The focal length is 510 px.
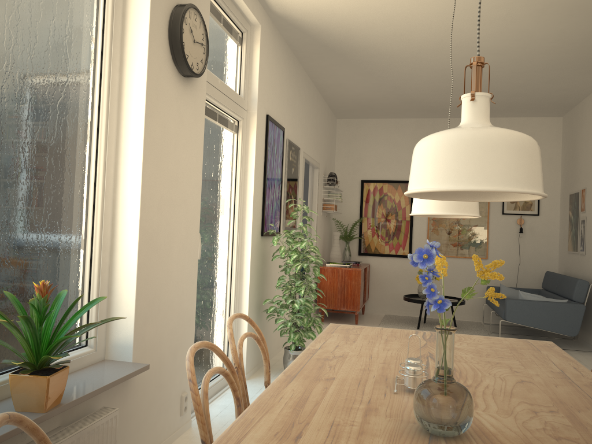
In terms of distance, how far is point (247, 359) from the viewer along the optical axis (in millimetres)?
3961

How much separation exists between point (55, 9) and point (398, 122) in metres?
6.15

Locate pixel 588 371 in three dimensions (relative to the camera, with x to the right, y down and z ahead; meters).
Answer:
(0.90, 0.47, 1.58)

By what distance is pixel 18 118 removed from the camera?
6.05 ft

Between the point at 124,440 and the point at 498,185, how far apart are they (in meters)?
2.12

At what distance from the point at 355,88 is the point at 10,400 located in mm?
5171

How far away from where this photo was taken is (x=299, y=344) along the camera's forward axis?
4.02 metres

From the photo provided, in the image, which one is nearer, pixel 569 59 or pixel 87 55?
pixel 87 55

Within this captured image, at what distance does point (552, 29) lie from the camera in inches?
165

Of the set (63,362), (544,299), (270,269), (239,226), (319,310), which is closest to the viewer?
(63,362)

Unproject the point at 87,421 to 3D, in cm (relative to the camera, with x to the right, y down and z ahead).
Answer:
(-77, 75, 189)

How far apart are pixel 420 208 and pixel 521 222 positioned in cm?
614

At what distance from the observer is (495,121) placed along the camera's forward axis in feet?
24.0

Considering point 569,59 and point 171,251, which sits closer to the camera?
point 171,251

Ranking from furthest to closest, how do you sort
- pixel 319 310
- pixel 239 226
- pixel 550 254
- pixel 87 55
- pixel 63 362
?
1. pixel 550 254
2. pixel 319 310
3. pixel 239 226
4. pixel 87 55
5. pixel 63 362

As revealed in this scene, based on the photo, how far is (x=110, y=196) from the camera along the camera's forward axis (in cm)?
235

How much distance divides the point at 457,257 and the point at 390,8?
4328mm

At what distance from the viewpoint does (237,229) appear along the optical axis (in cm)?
389

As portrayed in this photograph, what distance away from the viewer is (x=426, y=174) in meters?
0.82

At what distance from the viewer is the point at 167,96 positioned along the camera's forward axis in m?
2.56

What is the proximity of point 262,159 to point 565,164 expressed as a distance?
4.75 meters

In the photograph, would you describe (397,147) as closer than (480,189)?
No

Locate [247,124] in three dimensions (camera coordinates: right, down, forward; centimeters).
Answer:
(-38, -73, 399)
